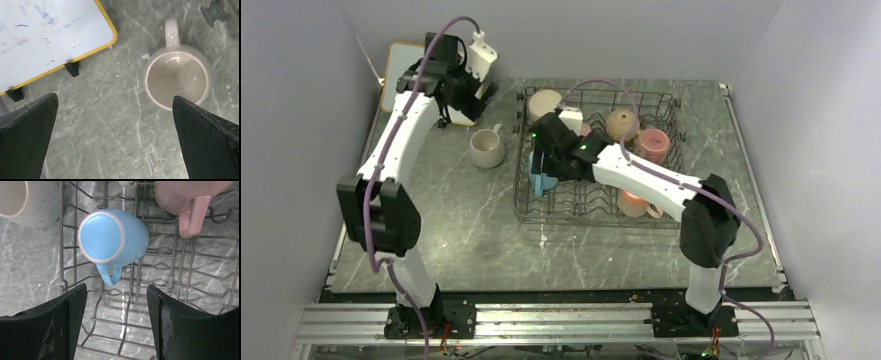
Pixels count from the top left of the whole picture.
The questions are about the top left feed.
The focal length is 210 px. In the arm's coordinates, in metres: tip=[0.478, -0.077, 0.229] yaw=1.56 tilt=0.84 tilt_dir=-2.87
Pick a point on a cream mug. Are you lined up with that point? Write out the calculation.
Cream mug: pixel (177, 80)
Where the gripper would land if lowered straight down: (149, 78)
Offset right in the picture ≈ 0.032 m
Offset up in the picture ≈ -0.012 m
Picture right, in the arm's axes = (cos(yaw), sin(yaw)) = (cos(1.56), sin(1.56)) = (0.011, 1.000)
Picture up, in the arm's axes = (-sin(yaw), cos(yaw)) = (-1.000, 0.011)
Move = offset right × picture right + offset up × picture up = 0.032 × (0.011, 1.000) + (-0.012) × (-1.000, 0.011) = (0.012, 0.032) m
New position = tip + move = (0.478, -0.077) + (0.012, 0.032) = (0.490, -0.045) m
Length of the move = √(0.012² + 0.032²) = 0.034 m
Lined up (within 0.02 m)? 0.034 ≥ 0.02, so no
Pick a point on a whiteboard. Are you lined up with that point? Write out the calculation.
Whiteboard: pixel (20, 16)
Where the gripper would land if lowered straight down: (149, 78)
Offset right in the picture ≈ -0.203 m
Offset up in the picture ≈ 0.093 m
Picture right, in the arm's axes = (cos(yaw), sin(yaw)) = (cos(1.56), sin(1.56)) = (0.011, 1.000)
Picture up, in the arm's axes = (-sin(yaw), cos(yaw)) = (-1.000, 0.011)
Move = offset right × picture right + offset up × picture up = -0.203 × (0.011, 1.000) + 0.093 × (-1.000, 0.011) = (-0.095, -0.202) m
New position = tip + move = (0.478, -0.077) + (-0.095, -0.202) = (0.383, -0.279) m
Length of the move = √((-0.095)² + (-0.202)²) = 0.223 m
Lined up (within 0.02 m)? 0.223 ≥ 0.02, so no
